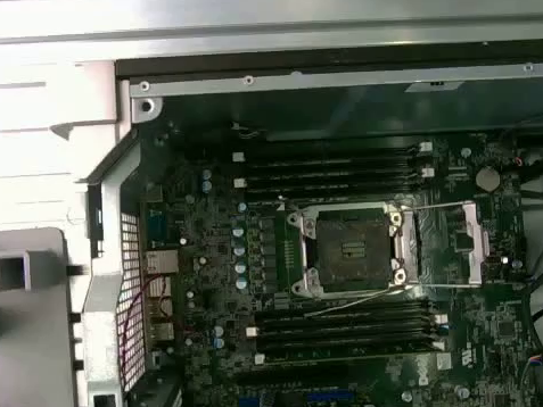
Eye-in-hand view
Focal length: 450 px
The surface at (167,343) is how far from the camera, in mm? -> I'd say 343mm.
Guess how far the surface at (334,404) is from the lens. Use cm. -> Approximately 33.0cm.
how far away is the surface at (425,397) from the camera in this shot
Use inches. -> 14.1in, roughly.
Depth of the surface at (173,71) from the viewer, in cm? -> Approximately 21.7cm.
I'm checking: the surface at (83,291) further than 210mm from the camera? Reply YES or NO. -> YES
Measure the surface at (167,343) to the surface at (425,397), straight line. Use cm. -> 21.1cm or so.
